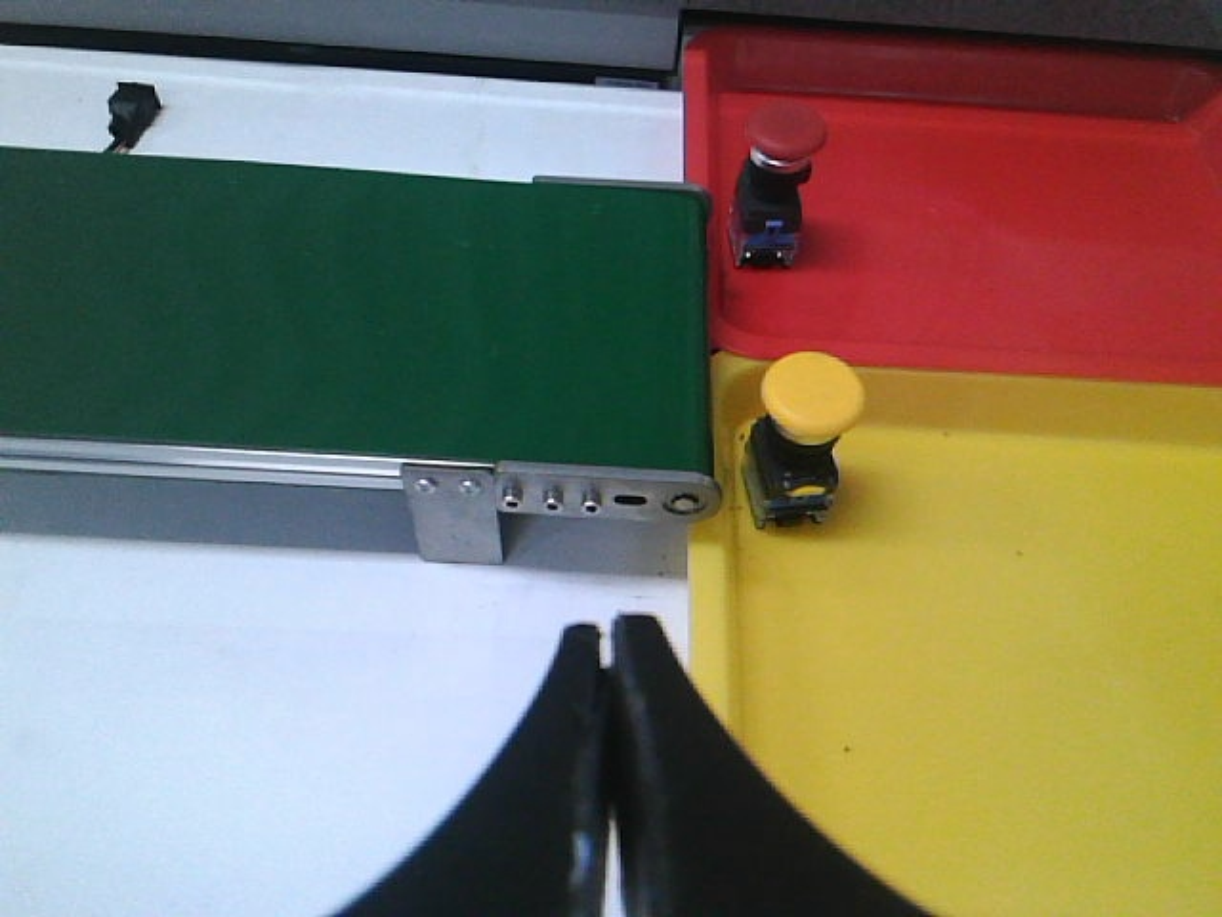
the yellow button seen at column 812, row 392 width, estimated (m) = 0.04
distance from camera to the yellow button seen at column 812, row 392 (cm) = 34
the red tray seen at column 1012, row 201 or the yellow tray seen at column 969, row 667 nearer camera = yellow tray
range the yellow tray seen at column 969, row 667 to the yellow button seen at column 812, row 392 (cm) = 12
